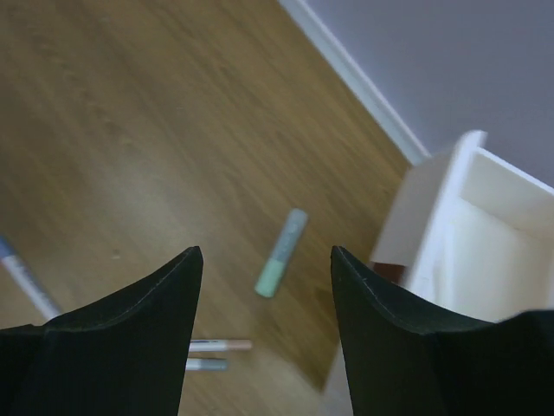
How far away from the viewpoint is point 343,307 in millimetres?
121

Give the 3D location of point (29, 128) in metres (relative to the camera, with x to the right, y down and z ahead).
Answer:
(-0.297, -0.096, 0.400)

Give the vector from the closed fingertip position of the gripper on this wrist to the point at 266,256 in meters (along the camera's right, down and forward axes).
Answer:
(-0.011, 0.040, 0.285)

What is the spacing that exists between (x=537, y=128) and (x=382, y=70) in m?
0.217

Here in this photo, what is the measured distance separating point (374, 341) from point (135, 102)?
44.4 centimetres

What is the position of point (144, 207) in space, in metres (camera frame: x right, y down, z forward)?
(-0.163, -0.003, 0.412)

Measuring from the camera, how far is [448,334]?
4.6 cm

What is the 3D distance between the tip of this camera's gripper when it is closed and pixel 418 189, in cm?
19.6

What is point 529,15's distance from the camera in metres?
0.330

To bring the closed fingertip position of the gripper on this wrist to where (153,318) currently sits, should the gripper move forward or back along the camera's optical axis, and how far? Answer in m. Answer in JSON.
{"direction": "back", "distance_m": 0.056}

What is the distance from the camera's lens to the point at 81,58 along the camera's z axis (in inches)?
16.95

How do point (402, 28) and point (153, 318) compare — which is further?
point (402, 28)

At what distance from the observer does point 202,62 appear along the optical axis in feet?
1.536

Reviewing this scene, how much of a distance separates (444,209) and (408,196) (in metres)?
0.067

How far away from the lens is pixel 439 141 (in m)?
0.508

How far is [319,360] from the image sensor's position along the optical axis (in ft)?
1.389

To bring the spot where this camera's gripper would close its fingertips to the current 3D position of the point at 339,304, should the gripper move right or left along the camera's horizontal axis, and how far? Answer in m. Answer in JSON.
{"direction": "right", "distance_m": 0.029}

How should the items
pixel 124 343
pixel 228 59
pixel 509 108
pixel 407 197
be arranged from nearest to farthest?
1. pixel 124 343
2. pixel 407 197
3. pixel 509 108
4. pixel 228 59

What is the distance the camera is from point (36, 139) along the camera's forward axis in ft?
1.309

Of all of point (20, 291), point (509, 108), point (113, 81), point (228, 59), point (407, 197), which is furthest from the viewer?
point (228, 59)

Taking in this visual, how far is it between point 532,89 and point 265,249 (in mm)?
354

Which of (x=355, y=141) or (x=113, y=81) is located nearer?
(x=113, y=81)

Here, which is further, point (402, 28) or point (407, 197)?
point (402, 28)

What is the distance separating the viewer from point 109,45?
1.452 ft

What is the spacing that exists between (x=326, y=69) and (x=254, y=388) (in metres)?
0.450

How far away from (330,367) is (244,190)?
25.0 centimetres

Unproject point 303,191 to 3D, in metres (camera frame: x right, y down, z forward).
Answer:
(0.033, -0.025, 0.464)
